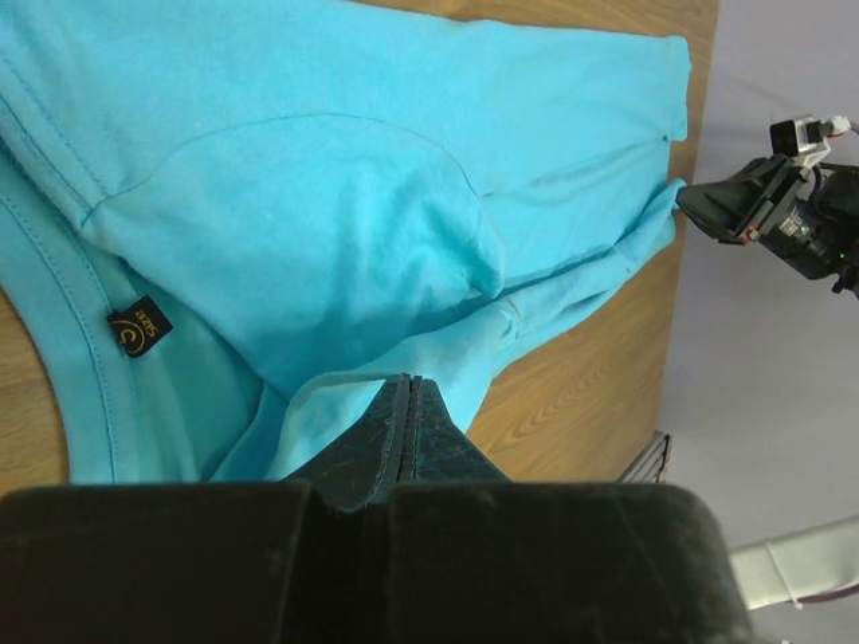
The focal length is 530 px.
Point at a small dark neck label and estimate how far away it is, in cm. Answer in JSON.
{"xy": [141, 325], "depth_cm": 16.7}
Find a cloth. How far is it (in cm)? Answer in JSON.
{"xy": [356, 195], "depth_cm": 23.2}
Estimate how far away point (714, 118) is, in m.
0.692
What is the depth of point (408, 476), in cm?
7.9
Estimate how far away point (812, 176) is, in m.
0.611
